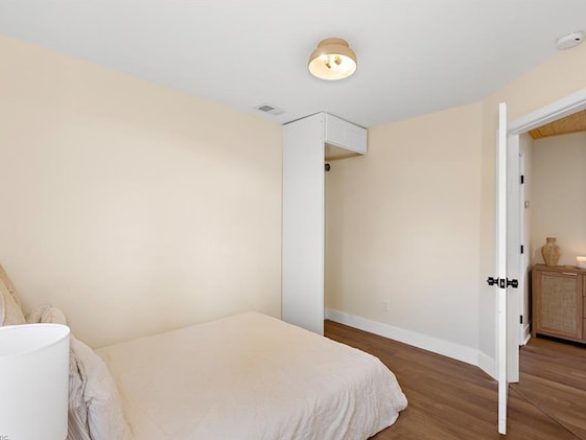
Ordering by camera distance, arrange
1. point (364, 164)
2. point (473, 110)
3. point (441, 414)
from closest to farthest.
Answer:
point (441, 414), point (473, 110), point (364, 164)

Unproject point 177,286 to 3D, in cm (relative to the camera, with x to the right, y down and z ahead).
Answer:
(-99, 58, 270)

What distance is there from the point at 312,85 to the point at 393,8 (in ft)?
3.29

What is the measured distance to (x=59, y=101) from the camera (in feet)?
7.08

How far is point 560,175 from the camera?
3.63 meters

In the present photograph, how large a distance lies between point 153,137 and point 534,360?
4.07 m

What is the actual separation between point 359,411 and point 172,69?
104 inches

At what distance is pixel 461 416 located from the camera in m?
2.05

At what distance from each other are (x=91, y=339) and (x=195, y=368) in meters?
0.95

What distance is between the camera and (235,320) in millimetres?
2751

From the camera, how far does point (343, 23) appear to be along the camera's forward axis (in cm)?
173

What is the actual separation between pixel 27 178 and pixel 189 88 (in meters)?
1.34

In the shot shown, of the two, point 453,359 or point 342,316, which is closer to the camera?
point 453,359

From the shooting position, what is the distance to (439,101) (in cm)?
282

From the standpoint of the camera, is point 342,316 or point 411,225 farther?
point 342,316

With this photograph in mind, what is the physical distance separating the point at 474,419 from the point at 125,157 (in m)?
3.12

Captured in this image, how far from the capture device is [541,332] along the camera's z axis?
3.42 m

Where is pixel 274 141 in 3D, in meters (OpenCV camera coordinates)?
(-0.20, -0.88, 3.46)

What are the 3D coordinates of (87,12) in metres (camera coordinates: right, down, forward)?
(-1.12, -1.14, 1.73)

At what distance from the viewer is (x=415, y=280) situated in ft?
10.7

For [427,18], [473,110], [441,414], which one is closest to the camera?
[427,18]

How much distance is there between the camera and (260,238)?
331cm
